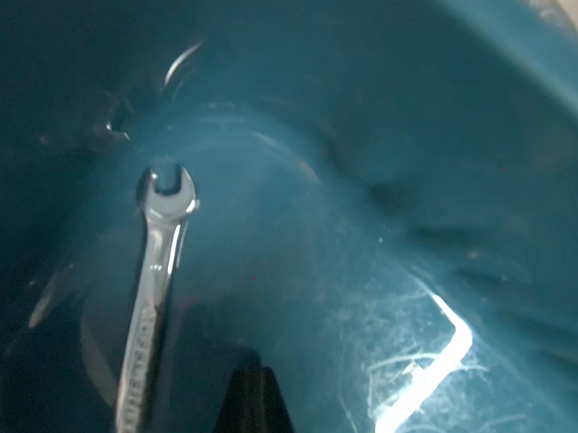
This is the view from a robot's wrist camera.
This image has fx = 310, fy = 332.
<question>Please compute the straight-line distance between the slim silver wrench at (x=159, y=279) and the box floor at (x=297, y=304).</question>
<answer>~4.3 cm.</answer>
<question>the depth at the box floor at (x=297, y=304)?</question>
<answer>~9.8 cm.</answer>
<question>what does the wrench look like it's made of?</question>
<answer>it looks like it's made of shiny metal.</answer>
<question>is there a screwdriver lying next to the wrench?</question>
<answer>no, there's no screwdriver in view.</answer>
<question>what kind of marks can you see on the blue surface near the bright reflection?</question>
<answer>there are thin, light scratches and scuffs on it.</answer>
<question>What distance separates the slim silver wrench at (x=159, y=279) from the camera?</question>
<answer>~9.3 cm.</answer>
